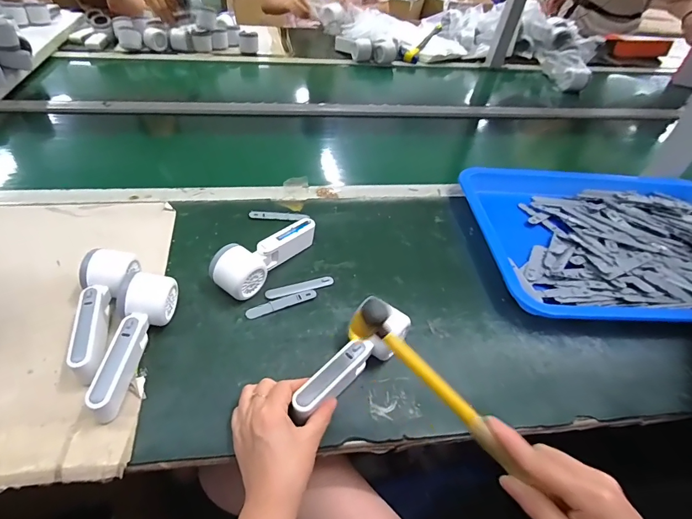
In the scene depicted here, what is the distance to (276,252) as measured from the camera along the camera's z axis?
0.54 meters

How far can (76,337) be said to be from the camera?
0.39m

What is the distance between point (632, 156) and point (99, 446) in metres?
1.63

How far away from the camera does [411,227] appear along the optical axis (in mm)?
664

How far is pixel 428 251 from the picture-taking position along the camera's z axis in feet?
2.06

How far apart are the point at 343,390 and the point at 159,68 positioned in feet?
4.00

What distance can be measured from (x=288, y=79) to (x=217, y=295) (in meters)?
1.46

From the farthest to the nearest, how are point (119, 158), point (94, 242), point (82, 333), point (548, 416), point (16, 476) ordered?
1. point (119, 158)
2. point (94, 242)
3. point (548, 416)
4. point (82, 333)
5. point (16, 476)

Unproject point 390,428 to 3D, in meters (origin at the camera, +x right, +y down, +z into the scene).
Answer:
(0.043, 0.175, 0.417)

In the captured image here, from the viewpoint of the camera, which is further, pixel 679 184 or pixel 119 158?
pixel 679 184

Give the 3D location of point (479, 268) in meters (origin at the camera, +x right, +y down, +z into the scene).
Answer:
(0.195, 0.014, 0.618)

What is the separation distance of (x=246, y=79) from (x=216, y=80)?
9.6 cm

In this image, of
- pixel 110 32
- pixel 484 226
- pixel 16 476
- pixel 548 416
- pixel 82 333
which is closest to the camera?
pixel 16 476

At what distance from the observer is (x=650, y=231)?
701 mm

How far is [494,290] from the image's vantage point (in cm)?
57.9

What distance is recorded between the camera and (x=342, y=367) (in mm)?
413

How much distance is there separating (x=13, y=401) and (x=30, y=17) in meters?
1.26

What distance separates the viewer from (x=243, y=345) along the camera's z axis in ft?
1.50

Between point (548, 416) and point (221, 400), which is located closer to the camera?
point (221, 400)

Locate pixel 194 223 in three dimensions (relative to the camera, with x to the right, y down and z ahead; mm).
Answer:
(-239, -56, 594)

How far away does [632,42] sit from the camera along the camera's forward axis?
159.4cm

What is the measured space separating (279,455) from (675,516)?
0.51 meters

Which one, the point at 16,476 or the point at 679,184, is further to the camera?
the point at 679,184
